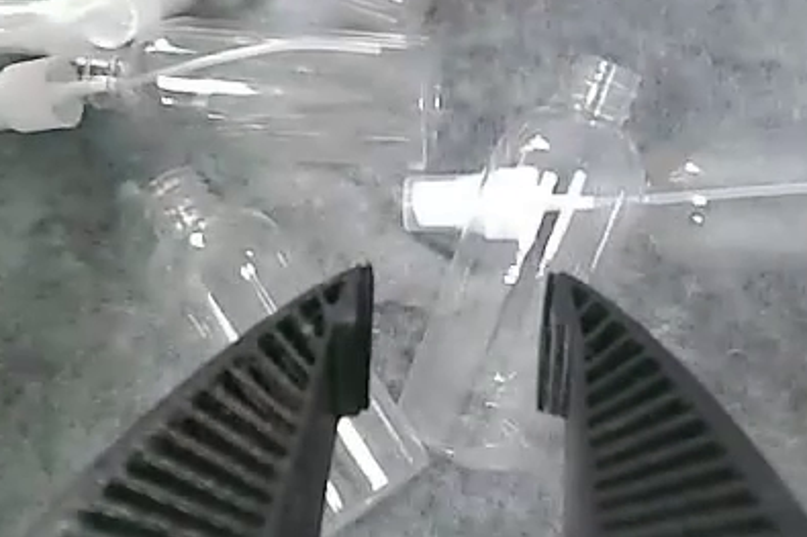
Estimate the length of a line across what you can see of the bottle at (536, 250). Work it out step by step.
Real span ≈ 13.3 cm
Opposite edges: (465, 464), (600, 59)
Span in the image = √((600 - 465)² + (464 - 59)²) = 427 px
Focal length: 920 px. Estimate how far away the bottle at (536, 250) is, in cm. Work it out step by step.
Depth = focal length × real span / span in the image = 920 × 13.3 / 427 = 28.7 cm
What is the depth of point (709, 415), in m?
0.10
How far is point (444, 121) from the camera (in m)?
0.30
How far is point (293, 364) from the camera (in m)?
0.11
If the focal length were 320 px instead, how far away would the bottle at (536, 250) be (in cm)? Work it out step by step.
Depth = focal length × real span / span in the image = 320 × 13.3 / 427 = 10.0 cm
